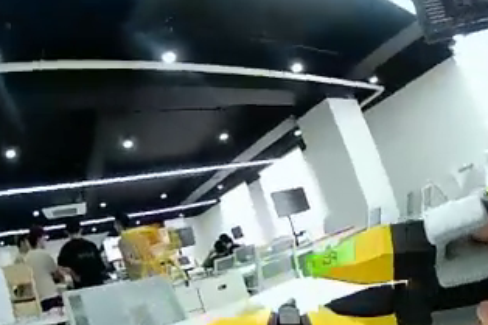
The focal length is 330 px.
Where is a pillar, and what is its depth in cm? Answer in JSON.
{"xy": [341, 154], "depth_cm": 447.2}
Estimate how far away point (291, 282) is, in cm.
114.8
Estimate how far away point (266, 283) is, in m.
2.578
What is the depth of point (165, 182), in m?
6.024
